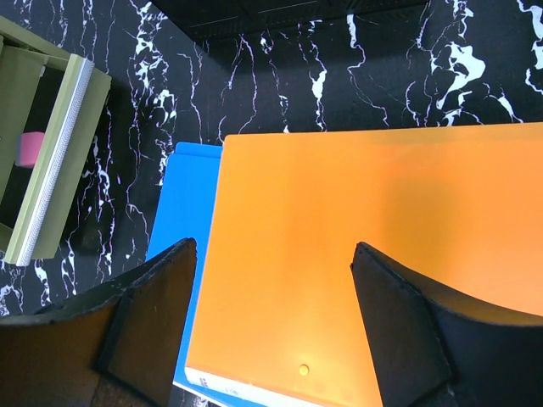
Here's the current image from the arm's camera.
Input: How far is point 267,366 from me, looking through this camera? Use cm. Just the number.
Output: 29.4
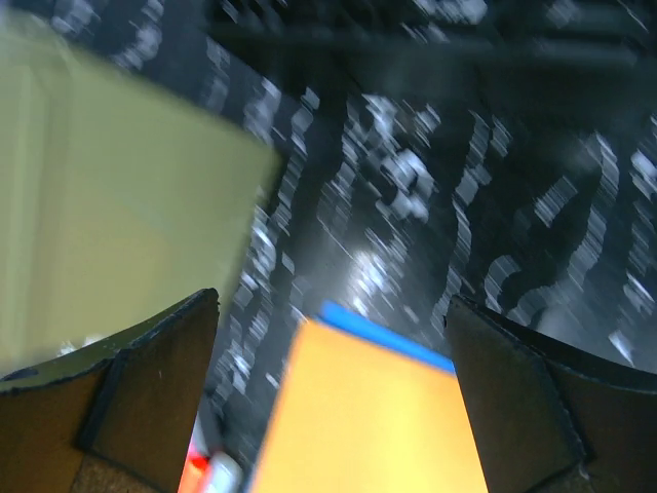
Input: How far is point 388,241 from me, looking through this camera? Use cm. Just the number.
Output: 28.4
